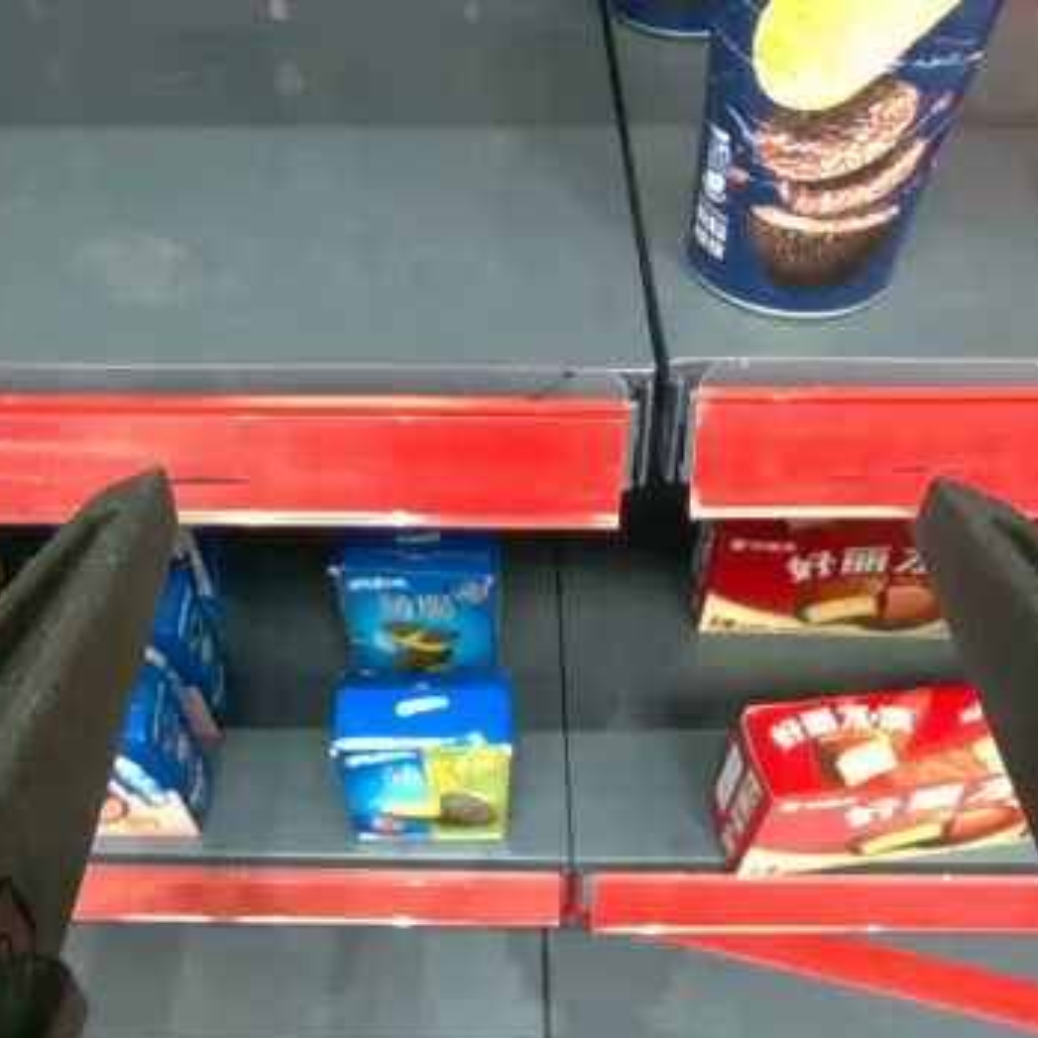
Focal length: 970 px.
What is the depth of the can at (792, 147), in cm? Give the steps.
Physical span ≈ 6.9 cm
Endpoints: (703, 138), (930, 163)
Span in the image = sqrt((930 - 703)^2 + (163 - 138)^2) = 228 px
Distance from the camera = focal length * physical span / span in the image = 970 * 6.9 / 228 = 29.4 cm
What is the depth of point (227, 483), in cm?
31.1
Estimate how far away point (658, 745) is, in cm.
68.2
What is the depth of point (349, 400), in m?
0.304
